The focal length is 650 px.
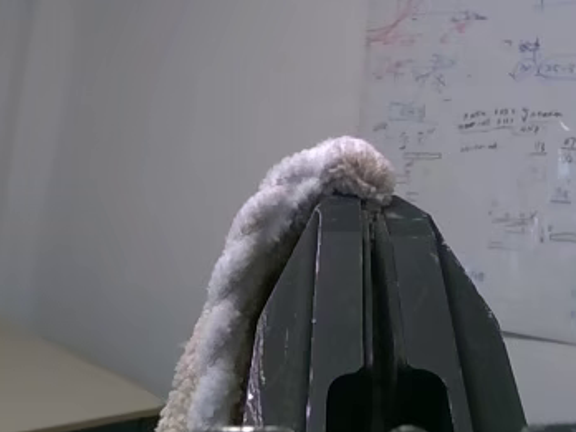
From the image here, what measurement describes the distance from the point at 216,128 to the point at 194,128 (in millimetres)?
79

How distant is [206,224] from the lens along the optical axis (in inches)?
65.15

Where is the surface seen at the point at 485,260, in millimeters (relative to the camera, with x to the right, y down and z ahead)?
(359, 80, 1192)

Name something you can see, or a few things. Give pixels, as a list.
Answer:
- towel (225, 285)

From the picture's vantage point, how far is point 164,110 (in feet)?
5.831

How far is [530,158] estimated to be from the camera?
1.147 meters

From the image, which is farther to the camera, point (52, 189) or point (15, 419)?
point (52, 189)

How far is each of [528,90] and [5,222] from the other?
1624mm

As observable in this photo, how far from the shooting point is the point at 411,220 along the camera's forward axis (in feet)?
0.365

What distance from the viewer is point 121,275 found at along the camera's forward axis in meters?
1.845

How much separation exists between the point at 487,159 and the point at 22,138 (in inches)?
58.61

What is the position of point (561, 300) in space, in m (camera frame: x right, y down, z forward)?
(0.460, 0.140, 1.105)

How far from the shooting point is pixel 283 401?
0.080 meters

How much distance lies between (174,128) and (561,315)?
1075 millimetres

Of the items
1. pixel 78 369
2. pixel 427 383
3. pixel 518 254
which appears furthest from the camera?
pixel 78 369

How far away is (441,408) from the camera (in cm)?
7.8

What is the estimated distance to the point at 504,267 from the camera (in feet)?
3.841

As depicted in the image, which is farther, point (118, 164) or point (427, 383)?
point (118, 164)
